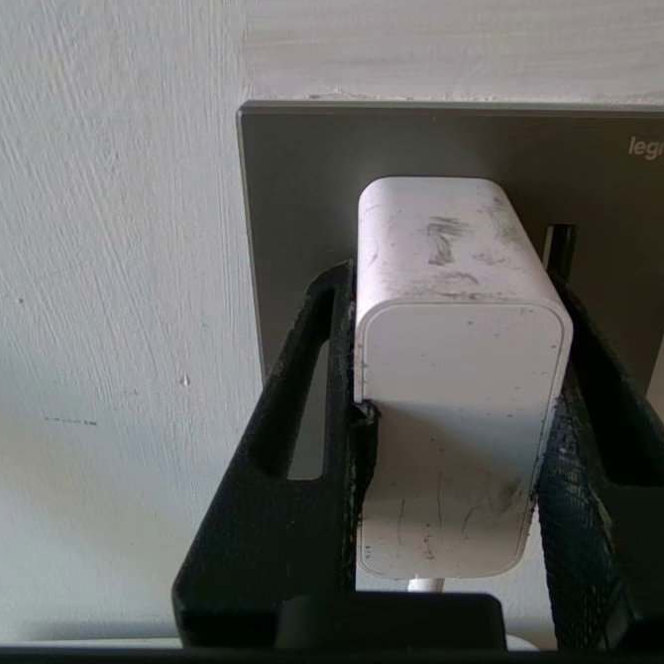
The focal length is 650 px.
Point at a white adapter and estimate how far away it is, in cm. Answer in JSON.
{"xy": [463, 320], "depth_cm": 9.1}
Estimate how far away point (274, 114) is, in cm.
11.9
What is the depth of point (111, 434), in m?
0.170
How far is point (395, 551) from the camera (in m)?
0.117
